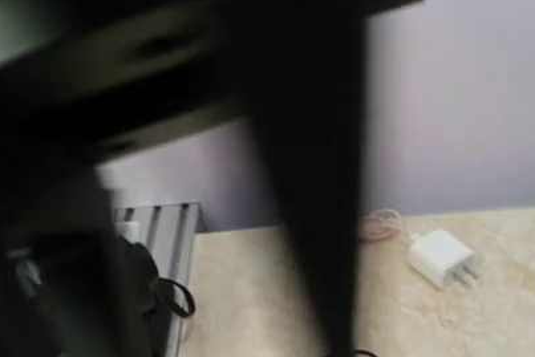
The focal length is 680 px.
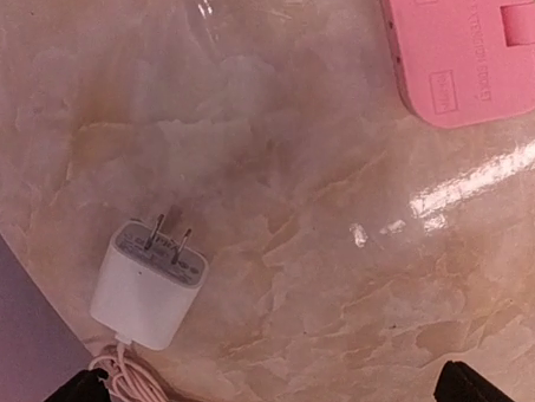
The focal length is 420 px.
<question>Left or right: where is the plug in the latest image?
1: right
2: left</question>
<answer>2</answer>
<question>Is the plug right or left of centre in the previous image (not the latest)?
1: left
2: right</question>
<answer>2</answer>
